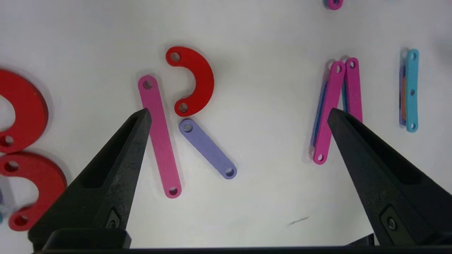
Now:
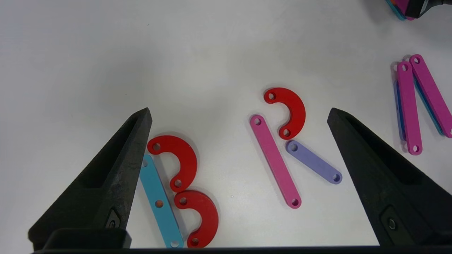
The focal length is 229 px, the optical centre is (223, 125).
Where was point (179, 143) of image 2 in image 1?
[19, 86]
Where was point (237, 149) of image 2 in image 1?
[112, 113]
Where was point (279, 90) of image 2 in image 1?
[187, 52]
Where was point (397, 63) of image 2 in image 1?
[332, 61]
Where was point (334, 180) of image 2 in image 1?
[226, 174]
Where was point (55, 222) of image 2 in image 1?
on the gripper
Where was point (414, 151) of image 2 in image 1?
[318, 160]
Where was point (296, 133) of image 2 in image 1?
[195, 111]
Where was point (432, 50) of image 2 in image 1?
[370, 59]
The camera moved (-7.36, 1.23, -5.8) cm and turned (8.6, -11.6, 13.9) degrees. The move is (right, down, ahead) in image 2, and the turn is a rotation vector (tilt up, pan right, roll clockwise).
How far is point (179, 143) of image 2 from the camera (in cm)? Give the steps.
In image 1: (19, 86)
Lens distortion: small
Without the rotation = (19, 86) rotated by (-8.6, 11.6, -13.9) degrees = (91, 161)
Shift in x = 91 - 179 = -88 px
Pixels from centre = 91 - 223 = -132 px
Depth = (focal length * move right - pixels from centre * move ahead) / shift = (229 * (-7.36) - (-132) * (-5.8)) / (-88) = (-1685.44 - 765.6) / (-88) = -2451.04 / (-88) = 27.9 cm
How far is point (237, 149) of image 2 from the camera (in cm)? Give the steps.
In image 1: (112, 113)
Lens distortion: small
Without the rotation = (112, 113) rotated by (-8.6, 11.6, -13.9) degrees = (168, 167)
Shift in x = 168 - 237 = -69 px
Pixels from centre = 168 - 223 = -55 px
Depth = (focal length * move right - pixels from centre * move ahead) / shift = (229 * (-7.36) - (-55) * (-5.8)) / (-69) = (-1685.44 - 319) / (-69) = -2004.44 / (-69) = 29.0 cm
